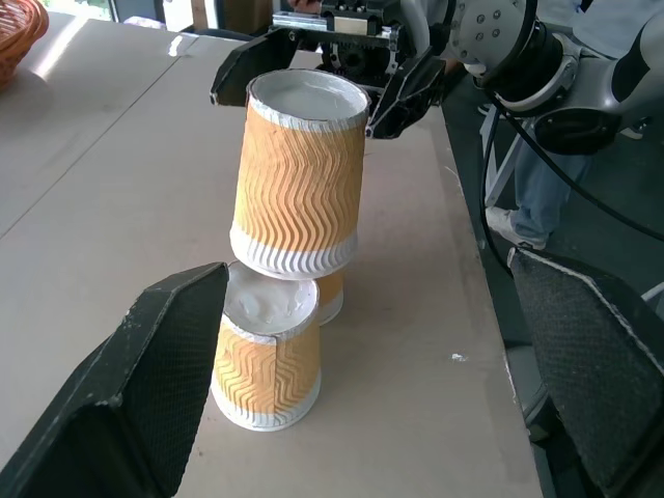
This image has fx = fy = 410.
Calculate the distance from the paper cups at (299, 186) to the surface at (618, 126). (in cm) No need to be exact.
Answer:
28
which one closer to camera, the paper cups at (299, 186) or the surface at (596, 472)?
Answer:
surface at (596, 472)
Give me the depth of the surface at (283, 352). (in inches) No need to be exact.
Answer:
8
